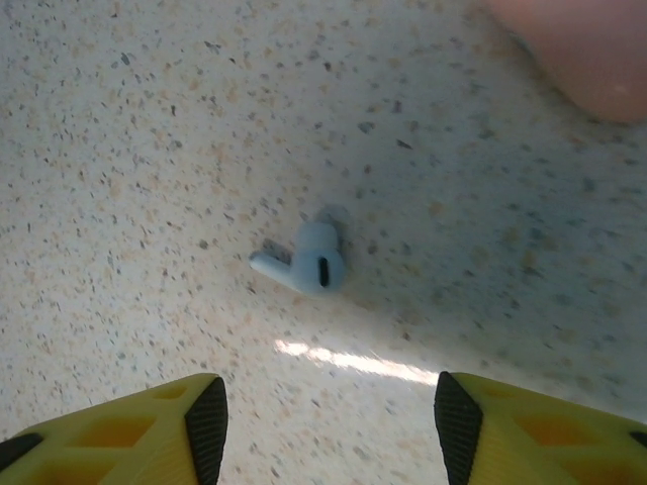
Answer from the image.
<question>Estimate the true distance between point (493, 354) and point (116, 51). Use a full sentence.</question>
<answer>distance from point (493, 354) to point (116, 51) is roughly 16.3 cm</answer>
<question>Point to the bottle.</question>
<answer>I'd need a view that shows the bottle, and this one doesn't.</answer>
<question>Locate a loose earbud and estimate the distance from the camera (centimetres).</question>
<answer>(309, 260), 11.0 cm</answer>
